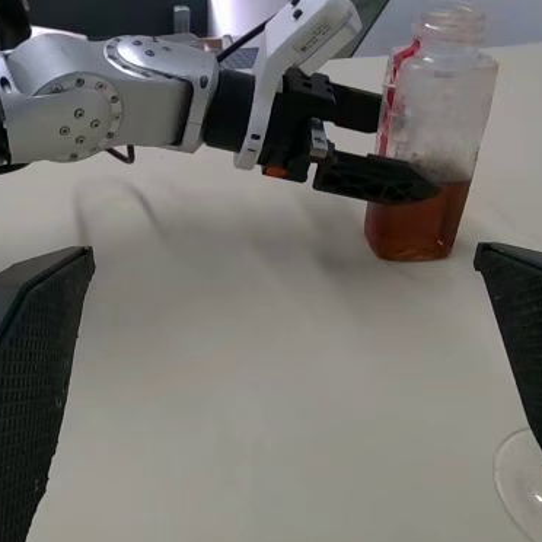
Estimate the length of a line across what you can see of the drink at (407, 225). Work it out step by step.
True size ≈ 5.8 cm
Edges: (365, 232), (459, 218)
Apparent size = √((459 − 365)² + (232 − 218)²) = 95 px
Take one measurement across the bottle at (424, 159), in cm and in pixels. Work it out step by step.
True size ≈ 15.6 cm
Edges: (405, 260), (456, 1)
Apparent size = √((456 − 405)² + (260 − 1)²) = 264 px
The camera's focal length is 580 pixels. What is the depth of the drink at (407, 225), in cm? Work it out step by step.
Distance = focal length × true size ÷ apparent size = 580 × 5.8 ÷ 95 = 35.4 cm
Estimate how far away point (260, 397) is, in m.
0.277
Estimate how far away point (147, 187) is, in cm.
44.7
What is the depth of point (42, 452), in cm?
7.6
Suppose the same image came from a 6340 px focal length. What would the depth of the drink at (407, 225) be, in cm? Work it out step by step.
Distance = focal length × true size ÷ apparent size = 6340 × 5.8 ÷ 95 = 387.1 cm
